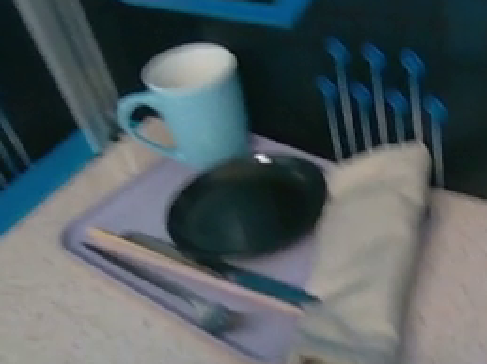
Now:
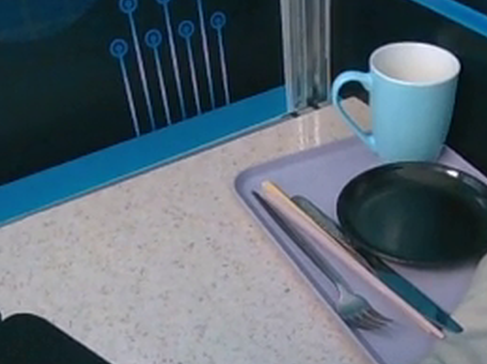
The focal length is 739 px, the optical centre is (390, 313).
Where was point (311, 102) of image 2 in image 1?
[113, 137]
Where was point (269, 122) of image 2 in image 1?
[78, 170]
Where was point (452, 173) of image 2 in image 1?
[263, 159]
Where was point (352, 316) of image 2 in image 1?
[215, 324]
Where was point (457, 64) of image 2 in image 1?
[231, 55]
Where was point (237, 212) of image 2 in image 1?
[74, 269]
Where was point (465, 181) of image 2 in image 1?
[277, 161]
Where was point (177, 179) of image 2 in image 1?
[4, 257]
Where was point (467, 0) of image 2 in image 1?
out of view
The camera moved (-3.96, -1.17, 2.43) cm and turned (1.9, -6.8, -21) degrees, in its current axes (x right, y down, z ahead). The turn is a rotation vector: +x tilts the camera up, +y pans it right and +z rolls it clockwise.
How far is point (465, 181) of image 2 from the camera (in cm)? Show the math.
Same point in image 1: (277, 161)
Lens distortion: small
With the camera's turn undone = (277, 161) rotated by (-1.9, 6.8, 21) degrees = (421, 173)
Shift in x = 421 - 465 = -44 px
Pixels from centre = 421 - 390 = 31 px
Depth = (focal length * move right - pixels from centre * move ahead) / shift = (739 * (-3.96) - 31 * 2.43) / (-44) = (-2926.44 - 75.33) / (-44) = -3001.77 / (-44) = 68.2 cm
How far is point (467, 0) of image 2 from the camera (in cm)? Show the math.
Same point in image 1: out of view, so can't triangulate
Depth by eye ≈ 65.6 cm
